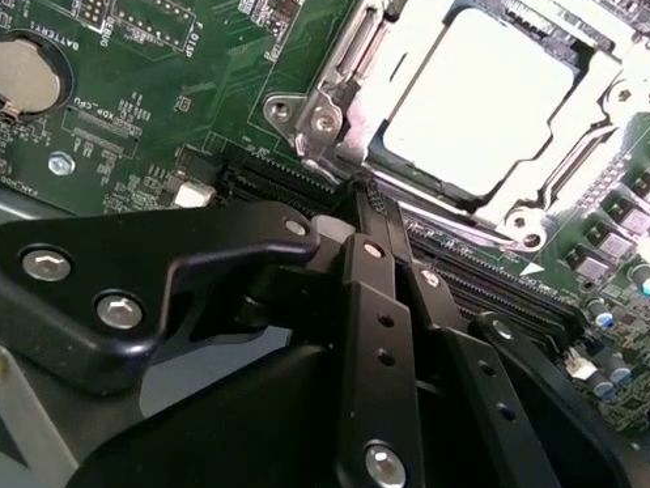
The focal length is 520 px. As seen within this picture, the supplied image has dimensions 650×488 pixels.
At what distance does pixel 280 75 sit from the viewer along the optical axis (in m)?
0.146

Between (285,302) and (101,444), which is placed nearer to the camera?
(101,444)

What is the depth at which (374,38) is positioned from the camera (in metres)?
0.135

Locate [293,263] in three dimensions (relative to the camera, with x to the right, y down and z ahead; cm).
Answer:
(-0.7, 0.4, 11.1)

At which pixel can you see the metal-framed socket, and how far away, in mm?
(327, 71), 141 mm

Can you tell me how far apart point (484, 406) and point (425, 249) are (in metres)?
0.095

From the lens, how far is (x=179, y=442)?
0.064 m

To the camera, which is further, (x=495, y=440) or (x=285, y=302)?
(x=285, y=302)

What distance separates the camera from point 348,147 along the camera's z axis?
0.150m

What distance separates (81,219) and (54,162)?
3.41 inches

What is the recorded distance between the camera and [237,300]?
0.110 metres

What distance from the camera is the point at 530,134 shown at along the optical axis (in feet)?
0.487

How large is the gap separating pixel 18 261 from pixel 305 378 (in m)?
0.046

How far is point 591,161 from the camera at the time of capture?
15.6cm

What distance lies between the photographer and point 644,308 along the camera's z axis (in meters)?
0.193

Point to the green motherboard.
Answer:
[160, 58]

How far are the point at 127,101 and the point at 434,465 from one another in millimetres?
128

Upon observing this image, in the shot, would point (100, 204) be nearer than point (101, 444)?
No

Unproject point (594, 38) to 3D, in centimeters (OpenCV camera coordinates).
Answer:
(7.3, -5.6, 13.9)
